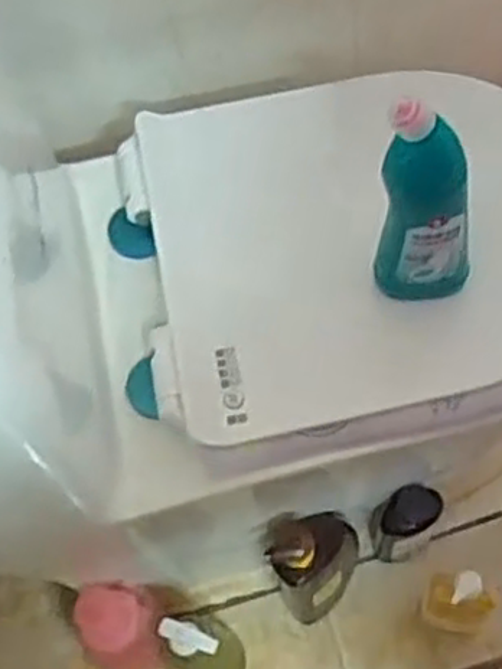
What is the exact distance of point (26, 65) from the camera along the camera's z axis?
101.5 centimetres

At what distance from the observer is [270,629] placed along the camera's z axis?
1.18 m

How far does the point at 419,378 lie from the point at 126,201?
1.128 ft

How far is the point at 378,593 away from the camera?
3.918 ft

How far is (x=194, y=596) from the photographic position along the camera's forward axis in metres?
1.22

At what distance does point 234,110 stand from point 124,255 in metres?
0.18

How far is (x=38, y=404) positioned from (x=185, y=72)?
0.53 metres

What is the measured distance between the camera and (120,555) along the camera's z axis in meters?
0.95

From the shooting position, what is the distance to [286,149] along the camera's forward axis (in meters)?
0.96

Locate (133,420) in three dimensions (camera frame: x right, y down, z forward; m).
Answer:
(-0.104, 0.075, 0.877)

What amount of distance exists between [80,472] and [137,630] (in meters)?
0.28

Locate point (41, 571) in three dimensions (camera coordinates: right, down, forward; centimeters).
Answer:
(-19.3, 21.9, 92.8)

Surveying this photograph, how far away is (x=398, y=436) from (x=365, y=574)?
1.337ft

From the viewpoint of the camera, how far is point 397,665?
1156 mm

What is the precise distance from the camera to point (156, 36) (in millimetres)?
1077

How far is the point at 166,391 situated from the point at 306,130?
12.04 inches

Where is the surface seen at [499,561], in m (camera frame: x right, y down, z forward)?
(0.312, 0.282, 1.204)

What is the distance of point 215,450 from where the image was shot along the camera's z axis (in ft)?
2.71
